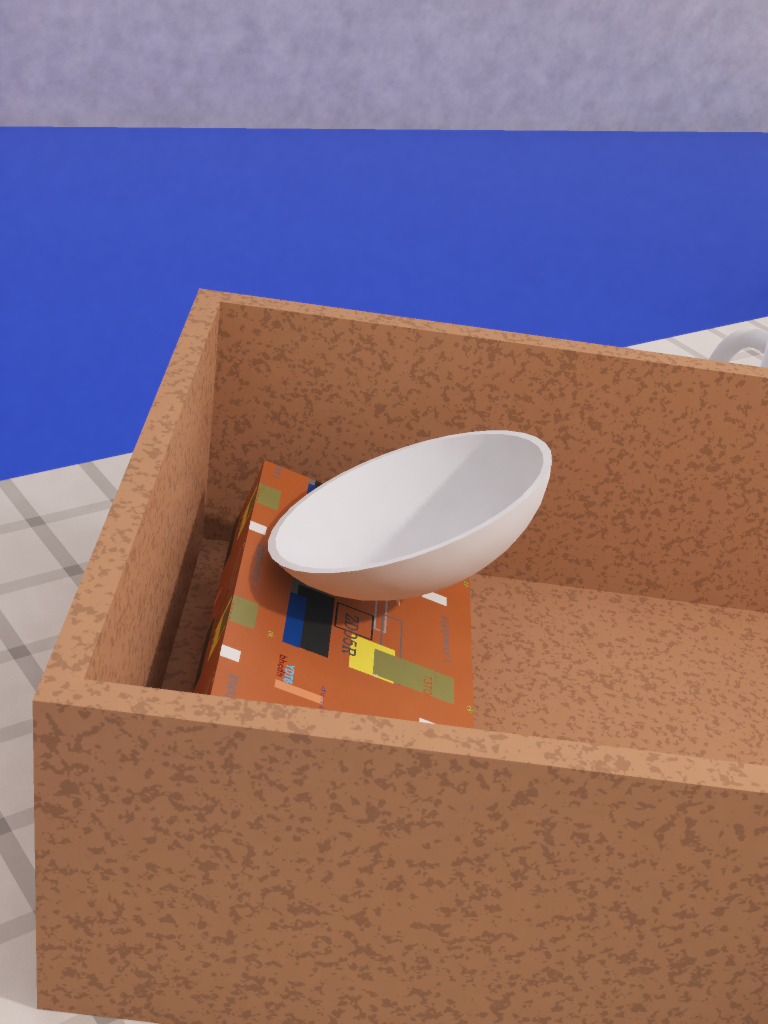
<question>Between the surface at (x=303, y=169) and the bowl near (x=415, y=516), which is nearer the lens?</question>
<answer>The bowl near (x=415, y=516).</answer>
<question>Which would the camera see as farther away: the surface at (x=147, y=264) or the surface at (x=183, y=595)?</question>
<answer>The surface at (x=147, y=264).</answer>
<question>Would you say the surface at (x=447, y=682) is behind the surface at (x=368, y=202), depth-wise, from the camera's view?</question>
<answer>No.</answer>
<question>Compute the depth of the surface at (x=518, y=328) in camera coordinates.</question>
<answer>2.72 metres.</answer>
